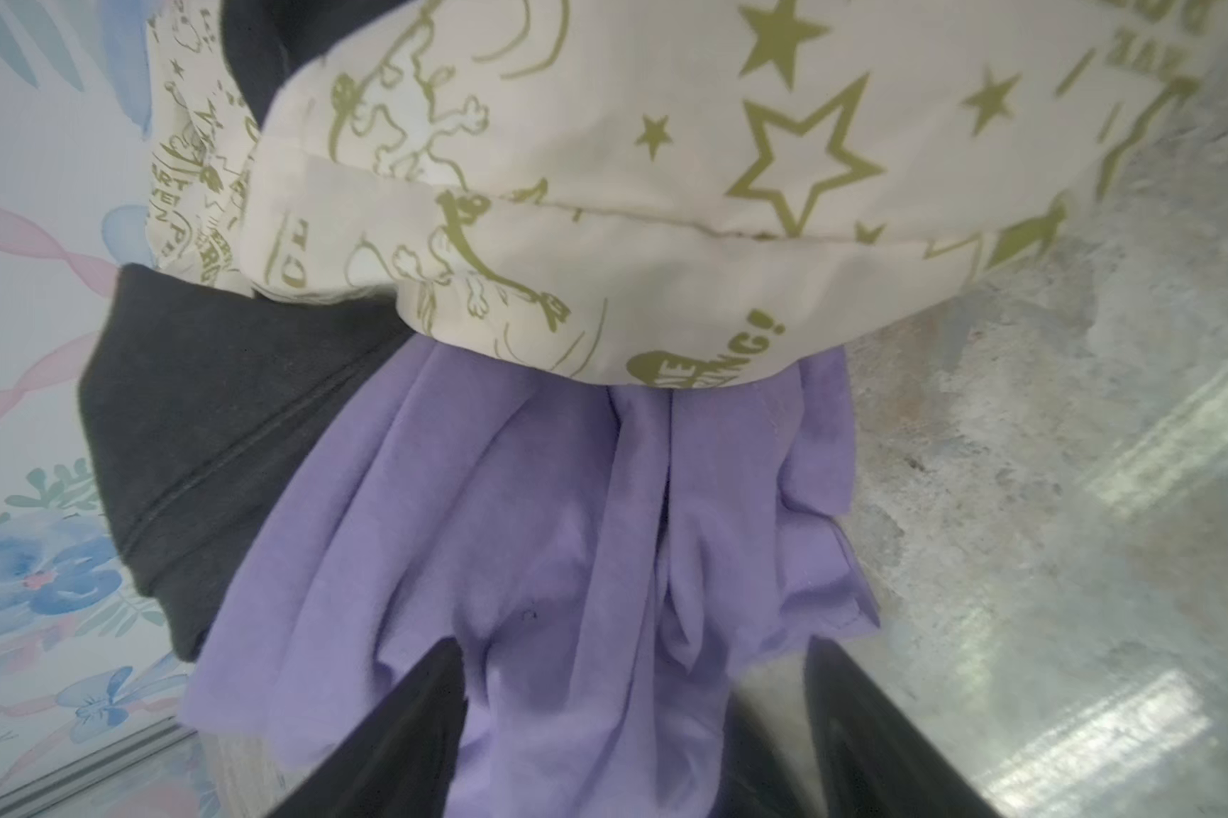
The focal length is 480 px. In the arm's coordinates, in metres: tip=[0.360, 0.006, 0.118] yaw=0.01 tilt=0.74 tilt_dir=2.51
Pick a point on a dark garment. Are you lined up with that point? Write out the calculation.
Dark garment: pixel (290, 10)
Going straight down, the gripper lands at: (752, 559)
Gap right in the picture ~ -0.100 m
Gap up in the picture ~ 0.146 m
Picture right, in the arm's axes = (cos(yaw), sin(yaw)) = (cos(0.01), sin(0.01)) = (1.000, 0.010)
Picture up, in the arm's axes = (-sin(yaw), cos(yaw)) = (-0.010, 1.000)
Move = gap right * picture right + gap up * picture up = -0.100 * (1.000, 0.010) + 0.146 * (-0.010, 1.000) = (-0.101, 0.145) m
Target = tip + move = (0.360, 0.006) + (-0.101, 0.145) = (0.259, 0.151) m
Length of the move = sqrt((-0.101)**2 + 0.145**2) = 0.177 m
Lined up (within 0.02 m)? 0.177 >= 0.02, so no
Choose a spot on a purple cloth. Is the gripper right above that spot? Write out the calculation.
Purple cloth: pixel (607, 532)
Going straight down, the gripper lands at: (752, 559)
Gap right in the picture ~ -0.034 m
Gap up in the picture ~ 0.009 m
Picture right, in the arm's axes = (cos(yaw), sin(yaw)) = (cos(0.01), sin(0.01)) = (1.000, 0.010)
Picture up, in the arm's axes = (-sin(yaw), cos(yaw)) = (-0.010, 1.000)
Move = gap right * picture right + gap up * picture up = -0.034 * (1.000, 0.010) + 0.009 * (-0.010, 1.000) = (-0.034, 0.009) m
Target = tip + move = (0.360, 0.006) + (-0.034, 0.009) = (0.326, 0.015) m
Length of the move = sqrt((-0.034)**2 + 0.009**2) = 0.035 m
Lined up (within 0.02 m)? 0.035 >= 0.02, so no
